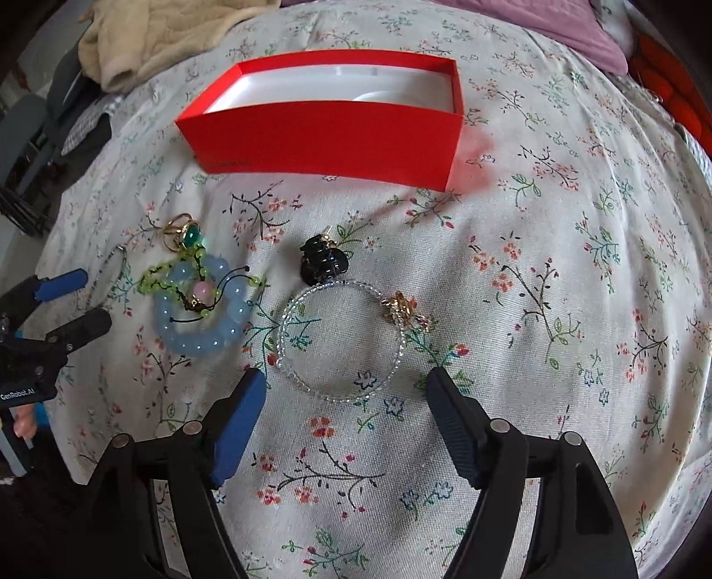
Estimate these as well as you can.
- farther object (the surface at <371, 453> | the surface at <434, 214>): The surface at <434, 214>.
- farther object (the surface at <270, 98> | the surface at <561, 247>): The surface at <270, 98>.
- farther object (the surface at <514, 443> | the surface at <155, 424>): The surface at <155, 424>.
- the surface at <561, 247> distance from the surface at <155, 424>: 258 millimetres.
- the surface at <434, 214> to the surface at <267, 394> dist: 127 millimetres.
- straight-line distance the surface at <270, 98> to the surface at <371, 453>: 230 millimetres.
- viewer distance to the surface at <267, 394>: 121 millimetres.
